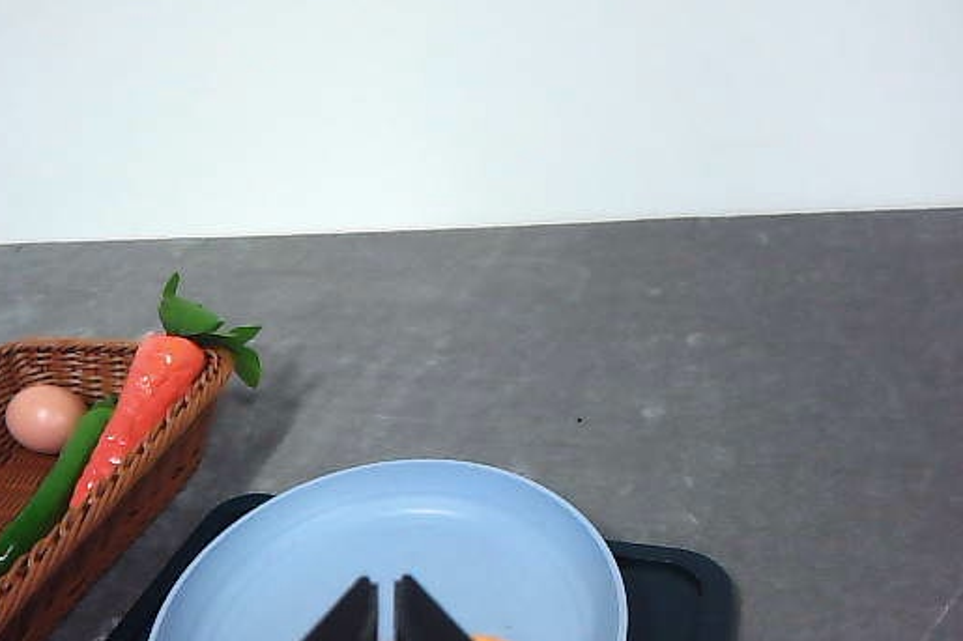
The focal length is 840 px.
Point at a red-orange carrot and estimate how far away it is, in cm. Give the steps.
Position in the image: (169, 363)
Opposite edges: (78, 480), (185, 338)
Size in pixels = √((185 - 78)² + (480 - 338)²) = 178 px
Real size ≈ 9.9 cm
Depth = focal length × real size / size in pixels = 840 × 9.9 / 178 = 46.7 cm
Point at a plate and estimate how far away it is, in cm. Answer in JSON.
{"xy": [498, 546], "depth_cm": 38.8}
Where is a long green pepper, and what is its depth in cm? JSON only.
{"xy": [43, 509], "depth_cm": 44.5}
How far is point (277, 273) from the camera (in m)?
0.75
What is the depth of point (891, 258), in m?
0.57
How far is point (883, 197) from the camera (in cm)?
62.4
